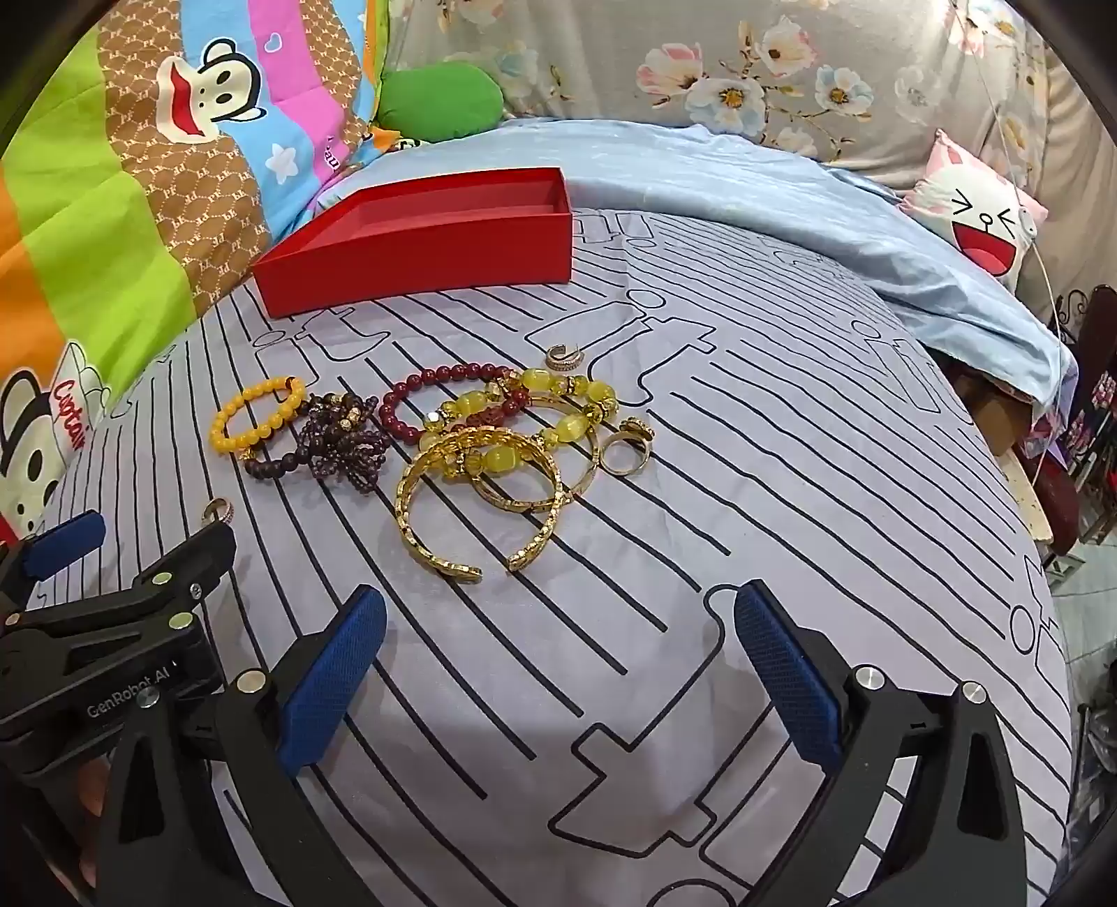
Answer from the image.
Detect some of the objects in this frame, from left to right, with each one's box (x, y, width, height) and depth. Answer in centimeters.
gold bangle: [209, 377, 97, 77]; 18.0 cm
red box: [253, 167, 319, 150]; 24.2 cm
light blue blanket: [316, 120, 761, 297]; 47.5 cm
red bead bracelet: [378, 363, 152, 82]; 18.1 cm
gold bangle: [394, 426, 171, 155]; 16.2 cm
gold bangle: [467, 394, 135, 120]; 16.0 cm
gold ring: [545, 344, 40, 29]; 21.7 cm
gold ring: [600, 417, 54, 60]; 17.5 cm

